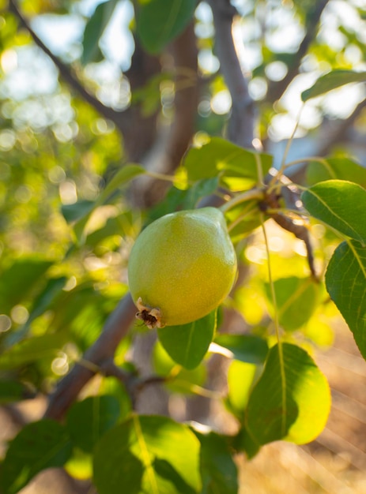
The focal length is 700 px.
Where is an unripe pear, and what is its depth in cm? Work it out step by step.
Location: (182, 267)
Edge pixels: (145, 323), (218, 209)
Size in the image = sqrt((218 - 145)**2 + (323 - 209)**2) = 135 px
Actual size ~ 5.6 cm
Depth = focal length * actual size / size in the image = 700 * 5.6 / 135 = 29.0 cm
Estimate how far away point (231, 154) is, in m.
0.383
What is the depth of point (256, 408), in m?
0.353
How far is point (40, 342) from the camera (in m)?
0.420
